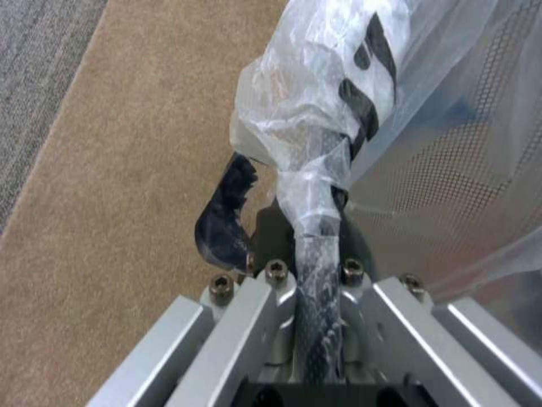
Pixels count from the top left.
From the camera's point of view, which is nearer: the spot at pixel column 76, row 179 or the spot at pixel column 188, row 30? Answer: The spot at pixel column 76, row 179
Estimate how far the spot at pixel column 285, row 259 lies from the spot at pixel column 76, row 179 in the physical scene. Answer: 16.7 inches
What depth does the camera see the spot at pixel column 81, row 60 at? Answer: 18.4 inches
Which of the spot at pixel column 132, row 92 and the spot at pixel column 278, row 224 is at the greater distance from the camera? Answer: The spot at pixel column 132, row 92
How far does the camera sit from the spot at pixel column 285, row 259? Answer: 4.2 inches
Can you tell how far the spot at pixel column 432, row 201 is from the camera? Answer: 8.7 inches
